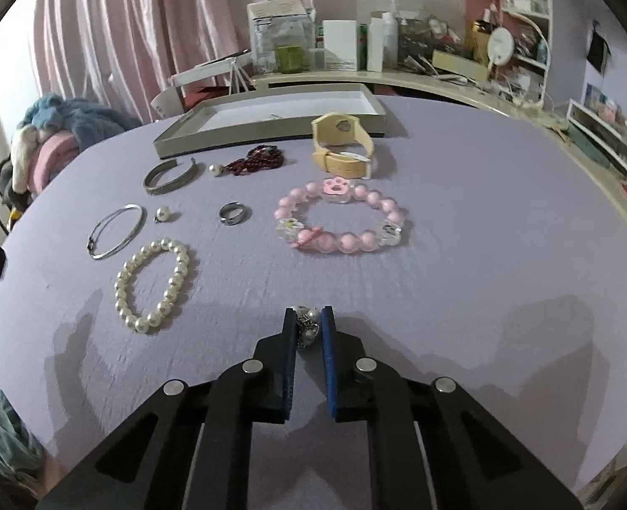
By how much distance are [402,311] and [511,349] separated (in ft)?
0.24

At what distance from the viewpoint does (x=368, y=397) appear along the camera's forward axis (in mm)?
69

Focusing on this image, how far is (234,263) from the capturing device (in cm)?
16.3

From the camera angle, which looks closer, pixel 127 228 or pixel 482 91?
pixel 127 228

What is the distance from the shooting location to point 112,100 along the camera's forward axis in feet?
2.82

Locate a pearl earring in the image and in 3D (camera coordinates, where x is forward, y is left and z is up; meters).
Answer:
[162,214], at (0.194, 0.130, 0.035)

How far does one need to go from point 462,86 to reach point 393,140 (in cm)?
67.5

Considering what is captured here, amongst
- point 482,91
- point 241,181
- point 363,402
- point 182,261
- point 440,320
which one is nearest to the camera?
point 363,402

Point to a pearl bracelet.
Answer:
(182,264)

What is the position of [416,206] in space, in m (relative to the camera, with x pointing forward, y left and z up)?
(0.189, -0.081, 0.038)

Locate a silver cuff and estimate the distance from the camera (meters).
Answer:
(171, 184), 0.229 meters

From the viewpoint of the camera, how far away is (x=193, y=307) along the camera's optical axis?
0.14 m

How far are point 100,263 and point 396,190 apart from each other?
269mm

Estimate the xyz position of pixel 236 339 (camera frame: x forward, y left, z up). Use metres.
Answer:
(0.128, 0.041, -0.045)

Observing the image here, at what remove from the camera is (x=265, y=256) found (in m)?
0.17

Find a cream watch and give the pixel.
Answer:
(342,150)

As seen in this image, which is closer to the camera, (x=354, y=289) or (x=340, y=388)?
(x=340, y=388)

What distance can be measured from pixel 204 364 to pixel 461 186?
0.25 meters

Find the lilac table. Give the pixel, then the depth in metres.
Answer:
(476, 251), 0.156 metres

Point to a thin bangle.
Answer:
(92, 243)

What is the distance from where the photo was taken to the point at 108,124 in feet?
2.56

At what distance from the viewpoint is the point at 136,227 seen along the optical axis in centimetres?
19.6

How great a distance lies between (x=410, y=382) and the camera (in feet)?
0.25
